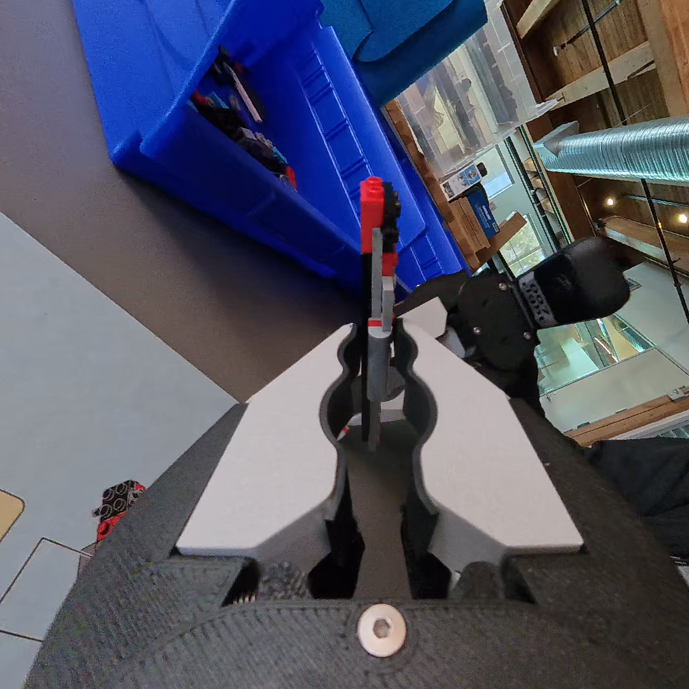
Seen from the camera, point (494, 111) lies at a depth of 156.2 cm.
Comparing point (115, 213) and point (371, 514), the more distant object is point (371, 514).
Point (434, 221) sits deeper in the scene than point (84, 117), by 36.4 cm.
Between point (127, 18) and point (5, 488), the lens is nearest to point (5, 488).
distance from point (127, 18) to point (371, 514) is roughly 28.7 cm
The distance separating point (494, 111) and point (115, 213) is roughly 177.2 cm.
